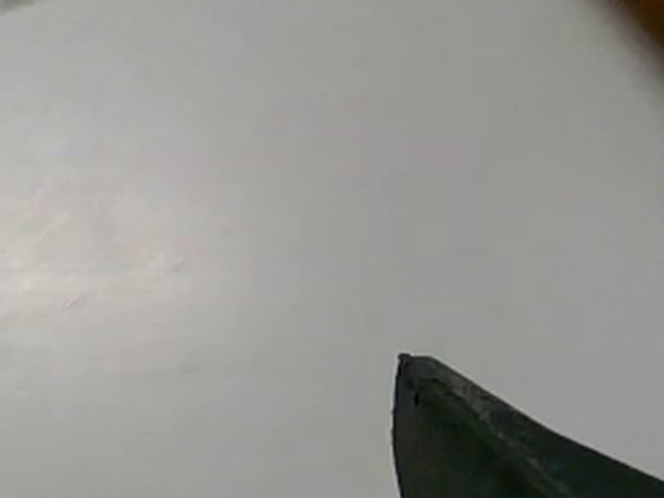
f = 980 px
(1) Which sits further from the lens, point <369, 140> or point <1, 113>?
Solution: I think point <369, 140>.
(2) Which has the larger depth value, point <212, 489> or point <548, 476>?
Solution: I think point <212, 489>.
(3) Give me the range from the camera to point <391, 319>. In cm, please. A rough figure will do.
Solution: That's 40 cm.
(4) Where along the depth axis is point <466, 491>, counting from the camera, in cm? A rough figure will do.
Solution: It's roughly 12 cm from the lens.
